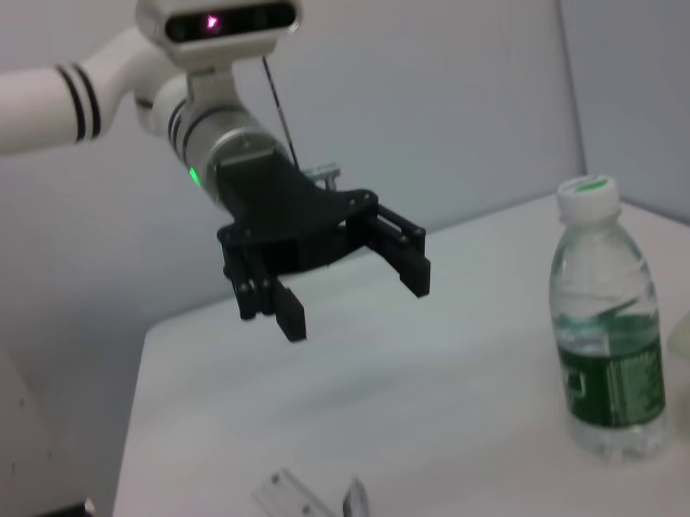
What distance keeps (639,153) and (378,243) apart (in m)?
0.507

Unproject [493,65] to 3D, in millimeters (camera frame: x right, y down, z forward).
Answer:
(174, -241, 813)

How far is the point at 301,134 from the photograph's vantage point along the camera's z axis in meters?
0.801

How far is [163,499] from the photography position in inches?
19.45

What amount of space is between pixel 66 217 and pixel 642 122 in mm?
662

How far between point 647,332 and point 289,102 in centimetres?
52.7

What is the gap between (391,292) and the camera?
728mm

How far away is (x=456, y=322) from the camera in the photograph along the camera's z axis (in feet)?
2.065

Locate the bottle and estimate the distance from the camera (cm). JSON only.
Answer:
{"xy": [603, 357], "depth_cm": 38.3}

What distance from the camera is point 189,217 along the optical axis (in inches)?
31.34

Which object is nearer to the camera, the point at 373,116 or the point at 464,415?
the point at 464,415

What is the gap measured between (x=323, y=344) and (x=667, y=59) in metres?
0.445

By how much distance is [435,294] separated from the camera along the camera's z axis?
0.695 metres

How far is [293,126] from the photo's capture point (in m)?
0.796

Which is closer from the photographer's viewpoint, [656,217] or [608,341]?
[608,341]

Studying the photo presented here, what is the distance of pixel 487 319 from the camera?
2.030 feet

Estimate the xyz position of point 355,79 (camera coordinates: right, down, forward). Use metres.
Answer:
(0.004, -0.218, 0.790)

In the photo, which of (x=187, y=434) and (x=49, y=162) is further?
(x=49, y=162)
